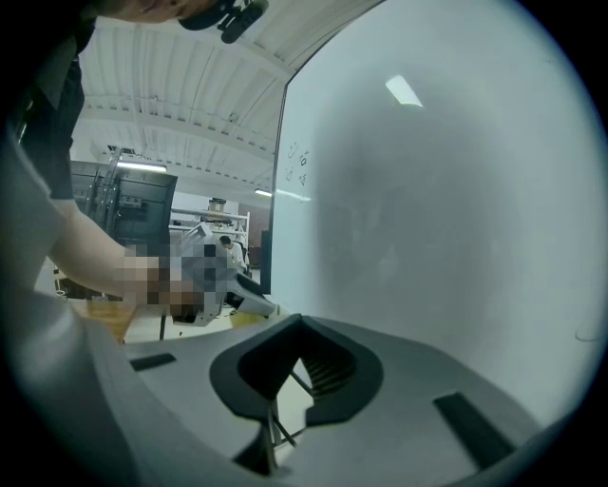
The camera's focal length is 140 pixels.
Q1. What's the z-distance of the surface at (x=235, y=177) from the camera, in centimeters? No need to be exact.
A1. 347

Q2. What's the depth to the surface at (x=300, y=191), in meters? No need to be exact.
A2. 0.26

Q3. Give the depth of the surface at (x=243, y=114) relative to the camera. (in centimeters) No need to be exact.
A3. 157

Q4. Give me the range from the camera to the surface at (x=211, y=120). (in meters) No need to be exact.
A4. 1.55

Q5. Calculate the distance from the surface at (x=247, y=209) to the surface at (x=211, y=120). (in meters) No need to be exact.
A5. 2.82

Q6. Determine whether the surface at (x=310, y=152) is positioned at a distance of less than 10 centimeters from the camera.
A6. no

